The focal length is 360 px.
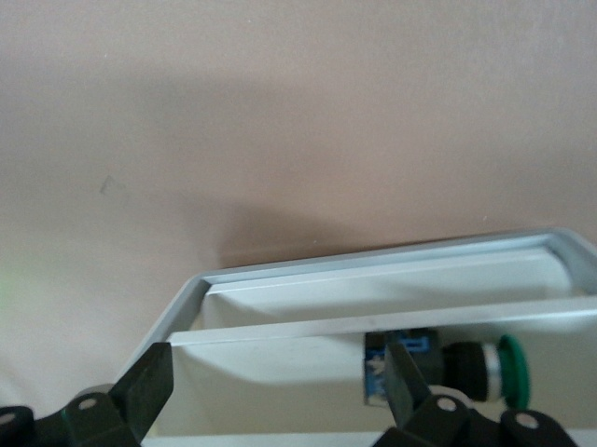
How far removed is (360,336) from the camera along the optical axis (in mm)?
204

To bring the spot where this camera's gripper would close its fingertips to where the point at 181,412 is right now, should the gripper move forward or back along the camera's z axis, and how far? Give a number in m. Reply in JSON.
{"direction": "forward", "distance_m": 0.058}

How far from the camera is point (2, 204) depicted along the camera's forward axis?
325 millimetres

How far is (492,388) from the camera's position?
0.557 feet

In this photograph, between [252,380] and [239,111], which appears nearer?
[252,380]

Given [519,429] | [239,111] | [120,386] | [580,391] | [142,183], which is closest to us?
[519,429]

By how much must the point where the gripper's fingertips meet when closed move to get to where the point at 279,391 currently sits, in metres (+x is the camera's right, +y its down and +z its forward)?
(-0.004, 0.043, 0.067)

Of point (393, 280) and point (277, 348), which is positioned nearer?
point (277, 348)

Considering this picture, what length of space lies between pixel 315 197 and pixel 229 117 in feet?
0.275

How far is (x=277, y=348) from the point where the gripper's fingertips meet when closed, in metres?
0.054

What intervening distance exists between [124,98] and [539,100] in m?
0.277

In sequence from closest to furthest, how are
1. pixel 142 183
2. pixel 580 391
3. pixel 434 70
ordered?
pixel 580 391 → pixel 434 70 → pixel 142 183

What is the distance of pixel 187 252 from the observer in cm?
31.1

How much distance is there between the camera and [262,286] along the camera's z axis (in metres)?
0.281

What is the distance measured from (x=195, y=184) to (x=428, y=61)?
18.5 cm

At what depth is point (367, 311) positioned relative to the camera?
0.272 metres

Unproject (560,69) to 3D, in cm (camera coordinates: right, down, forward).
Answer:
(15.0, -9.2, 20.8)

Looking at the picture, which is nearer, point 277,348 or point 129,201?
point 277,348

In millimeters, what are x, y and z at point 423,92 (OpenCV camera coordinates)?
(77, -85, 226)

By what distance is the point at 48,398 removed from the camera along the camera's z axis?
0.445 meters

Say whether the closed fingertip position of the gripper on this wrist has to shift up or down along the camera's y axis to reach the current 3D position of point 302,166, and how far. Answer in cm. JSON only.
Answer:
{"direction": "up", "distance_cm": 10.6}

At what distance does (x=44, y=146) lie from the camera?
291mm

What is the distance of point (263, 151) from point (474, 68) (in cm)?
14.4

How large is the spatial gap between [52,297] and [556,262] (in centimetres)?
44.1

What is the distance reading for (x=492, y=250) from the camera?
0.248 metres

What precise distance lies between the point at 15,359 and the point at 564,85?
1.924ft

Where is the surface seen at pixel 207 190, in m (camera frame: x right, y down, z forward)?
(-0.073, -0.029, 0.282)
